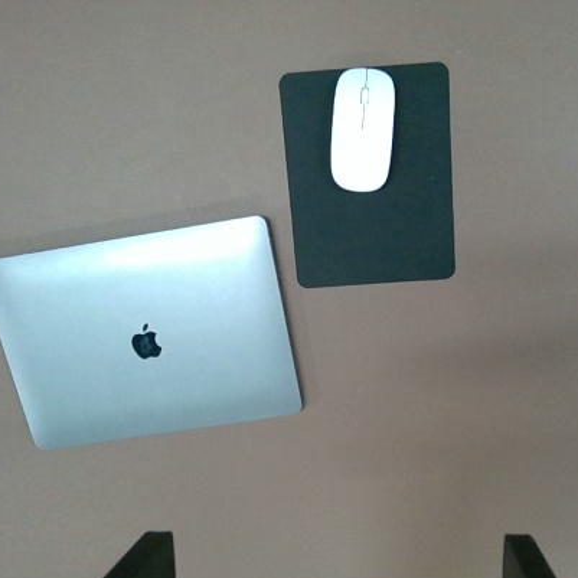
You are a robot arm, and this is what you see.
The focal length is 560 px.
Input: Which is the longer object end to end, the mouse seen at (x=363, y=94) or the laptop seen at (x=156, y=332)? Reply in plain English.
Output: The bigger one is the laptop.
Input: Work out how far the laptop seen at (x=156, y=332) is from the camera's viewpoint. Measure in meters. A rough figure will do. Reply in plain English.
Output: About 0.59 m from the camera.
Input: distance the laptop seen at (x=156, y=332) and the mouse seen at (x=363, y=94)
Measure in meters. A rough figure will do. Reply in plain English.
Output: The distance is about 0.32 m.
